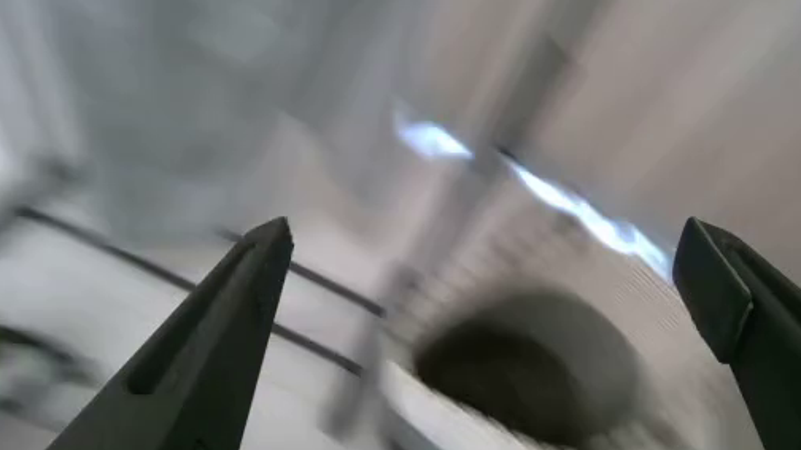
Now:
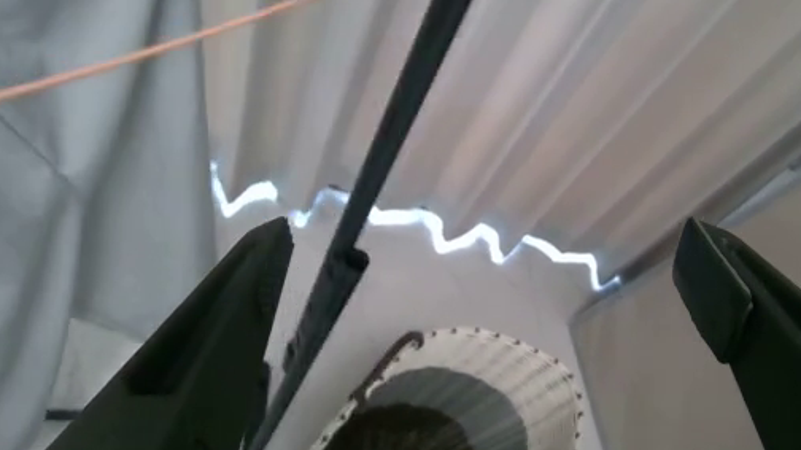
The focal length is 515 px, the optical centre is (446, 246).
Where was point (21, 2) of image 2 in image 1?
out of view
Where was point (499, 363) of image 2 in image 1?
[634, 300]
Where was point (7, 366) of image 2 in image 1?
[245, 115]
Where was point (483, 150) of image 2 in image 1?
[660, 135]
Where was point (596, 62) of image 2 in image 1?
out of view
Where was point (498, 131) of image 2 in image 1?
[681, 114]
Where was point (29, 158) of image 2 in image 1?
out of view
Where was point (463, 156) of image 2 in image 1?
[637, 140]
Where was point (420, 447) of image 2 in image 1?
[525, 389]
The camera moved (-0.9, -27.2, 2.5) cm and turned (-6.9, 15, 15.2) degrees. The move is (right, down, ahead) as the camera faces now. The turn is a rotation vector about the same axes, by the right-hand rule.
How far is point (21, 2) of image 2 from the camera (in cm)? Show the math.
Match in image 1: out of view, so can't triangulate
Depth by eye ≈ 31.3 cm
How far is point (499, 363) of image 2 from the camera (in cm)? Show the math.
Match in image 1: (634, 300)
Lens distortion: small
With the camera's turn undone = (634, 300) rotated by (6.9, -15, -15.2) degrees = (492, 206)
Shift in y = 206 - 363 = -157 px
Pixels from centre = 206 - 246 = -40 px
Depth = (focal length · move down - pixels from centre · move ahead) / shift = (515 · (-27.2) - (-40) · 2.5) / (-157) = (-14008 - (-100)) / (-157) = -13908 / (-157) = 88.6 cm
